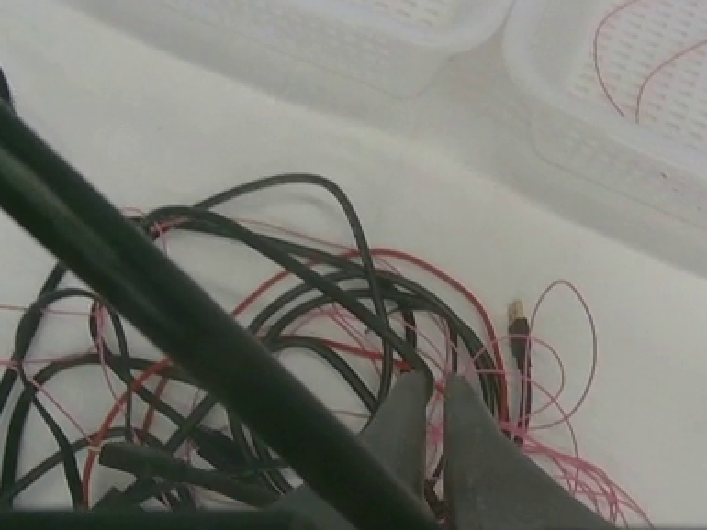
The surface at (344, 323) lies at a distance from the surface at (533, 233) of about 12.7 cm.
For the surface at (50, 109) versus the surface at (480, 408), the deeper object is the surface at (50, 109).
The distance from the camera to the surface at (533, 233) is 42.6 cm.
